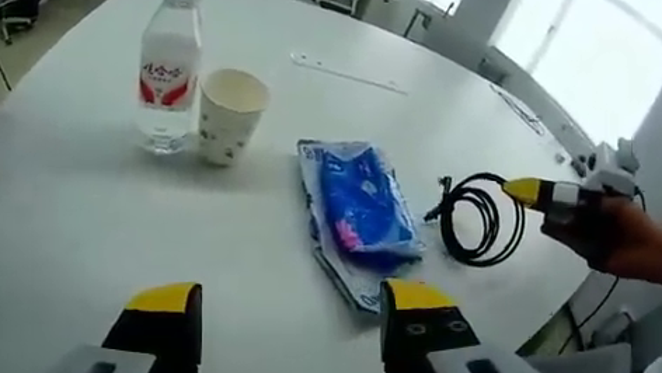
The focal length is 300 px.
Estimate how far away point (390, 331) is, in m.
0.078
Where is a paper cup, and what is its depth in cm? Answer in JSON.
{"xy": [234, 96], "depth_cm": 28.1}
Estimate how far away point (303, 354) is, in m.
0.189
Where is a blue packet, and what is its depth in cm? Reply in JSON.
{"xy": [365, 211], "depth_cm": 28.6}
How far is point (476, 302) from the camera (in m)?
0.270
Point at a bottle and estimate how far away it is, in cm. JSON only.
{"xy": [173, 38], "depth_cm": 20.5}
